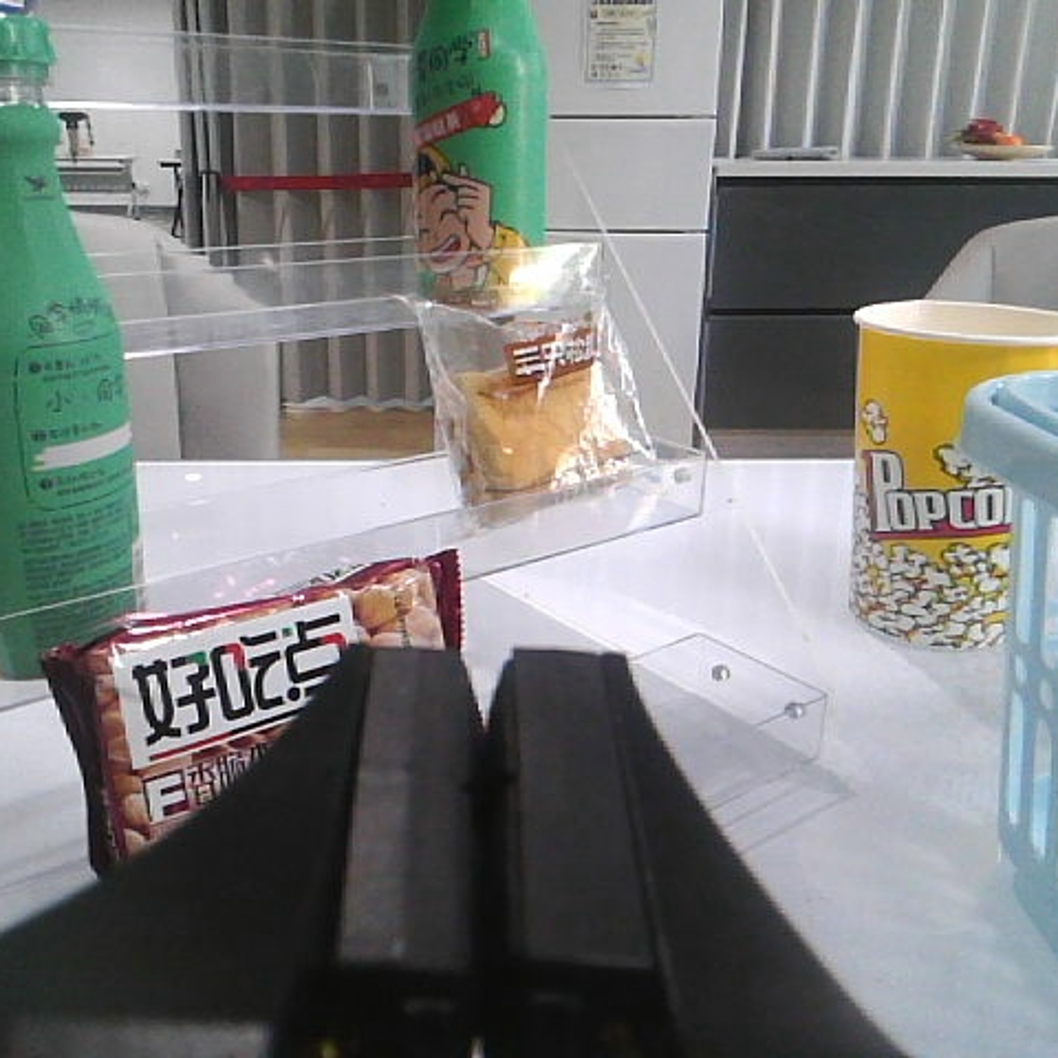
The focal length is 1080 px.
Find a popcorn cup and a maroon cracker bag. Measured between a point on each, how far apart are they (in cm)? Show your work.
Popcorn cup: at (929, 512), depth ~ 57.4 cm
Maroon cracker bag: at (179, 699), depth ~ 32.9 cm
Difference in the image plane ~ 33.1 cm
Depth difference = 57.4 - 32.9 = 24.5 cm
Total distance = sqrt(difference in the image plane**2 + depth difference**2) = sqrt(33.1**2 + 24.5**2) = 41.2 cm
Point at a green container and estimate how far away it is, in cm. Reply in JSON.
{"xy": [12, 342], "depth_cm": 32.5}
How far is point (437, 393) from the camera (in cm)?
49.0
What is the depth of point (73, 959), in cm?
6.3
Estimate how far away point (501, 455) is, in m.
0.47
